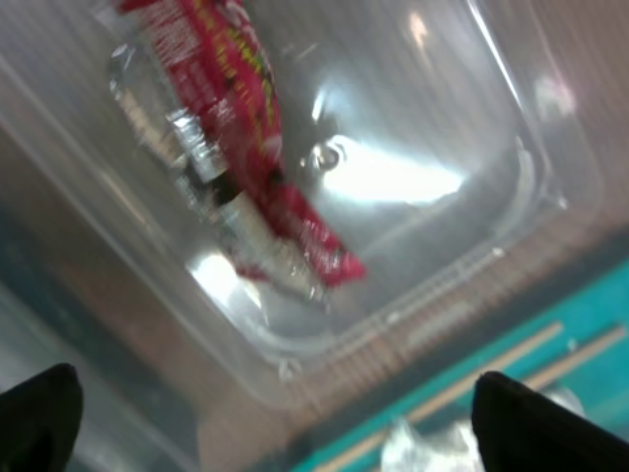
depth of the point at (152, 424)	21.6 cm.
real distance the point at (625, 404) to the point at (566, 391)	4.2 cm.
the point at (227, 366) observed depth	21.2 cm.
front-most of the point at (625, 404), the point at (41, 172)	The point at (41, 172).
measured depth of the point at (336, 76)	17.8 cm.
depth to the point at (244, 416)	22.6 cm.
